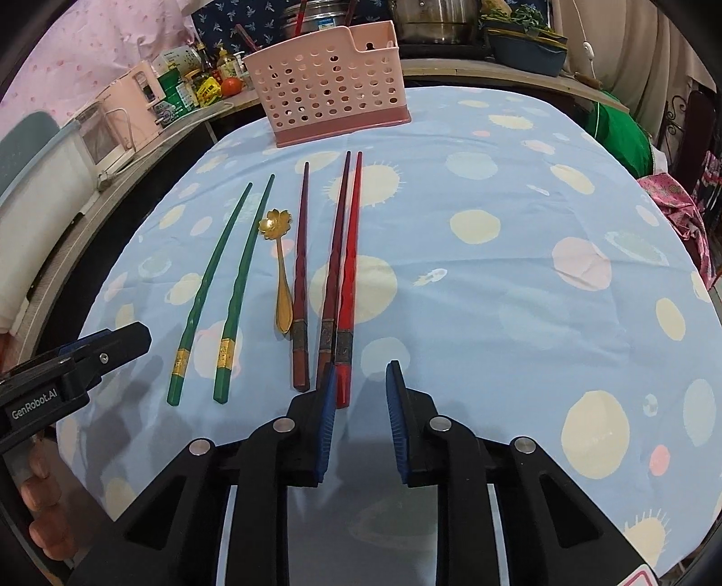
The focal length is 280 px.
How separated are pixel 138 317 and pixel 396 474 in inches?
9.85

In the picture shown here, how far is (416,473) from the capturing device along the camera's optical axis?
0.06m

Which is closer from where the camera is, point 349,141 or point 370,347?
point 370,347

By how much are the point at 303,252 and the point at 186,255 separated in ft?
0.45

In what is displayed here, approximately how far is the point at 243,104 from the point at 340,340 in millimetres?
678

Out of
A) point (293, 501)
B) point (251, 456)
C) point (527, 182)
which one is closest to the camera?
point (251, 456)

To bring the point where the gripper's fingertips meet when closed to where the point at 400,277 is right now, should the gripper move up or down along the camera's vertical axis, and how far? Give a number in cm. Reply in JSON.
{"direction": "up", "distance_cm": 5.1}

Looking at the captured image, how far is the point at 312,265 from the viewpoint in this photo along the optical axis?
0.18 meters

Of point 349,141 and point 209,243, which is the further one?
point 349,141

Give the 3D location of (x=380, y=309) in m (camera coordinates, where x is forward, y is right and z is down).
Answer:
(0.154, 0.009, 0.004)

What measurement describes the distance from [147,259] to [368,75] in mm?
334

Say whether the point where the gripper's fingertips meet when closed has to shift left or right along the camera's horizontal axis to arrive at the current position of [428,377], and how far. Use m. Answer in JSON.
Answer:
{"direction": "right", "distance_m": 0.030}

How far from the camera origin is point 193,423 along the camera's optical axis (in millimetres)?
135

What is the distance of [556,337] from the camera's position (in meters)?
0.12

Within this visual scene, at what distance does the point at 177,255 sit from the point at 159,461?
0.20m

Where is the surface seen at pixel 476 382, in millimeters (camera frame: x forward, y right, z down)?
(120, 53, 38)

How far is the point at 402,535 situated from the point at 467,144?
1.029 ft

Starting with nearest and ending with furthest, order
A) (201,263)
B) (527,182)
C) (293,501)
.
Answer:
(293,501), (527,182), (201,263)

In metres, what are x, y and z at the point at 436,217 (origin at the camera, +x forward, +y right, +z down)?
(0.186, 0.052, -0.060)

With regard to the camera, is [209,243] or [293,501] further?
[209,243]

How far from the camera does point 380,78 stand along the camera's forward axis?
0.25 m

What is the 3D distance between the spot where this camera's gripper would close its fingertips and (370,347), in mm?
19

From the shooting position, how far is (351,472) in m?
0.11

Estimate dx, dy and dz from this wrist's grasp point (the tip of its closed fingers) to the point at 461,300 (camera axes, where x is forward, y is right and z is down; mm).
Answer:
(17, 53, -38)

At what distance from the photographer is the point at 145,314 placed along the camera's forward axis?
0.20m

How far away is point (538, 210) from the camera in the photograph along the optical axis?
0.561 ft

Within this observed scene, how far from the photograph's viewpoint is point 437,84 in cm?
46.0
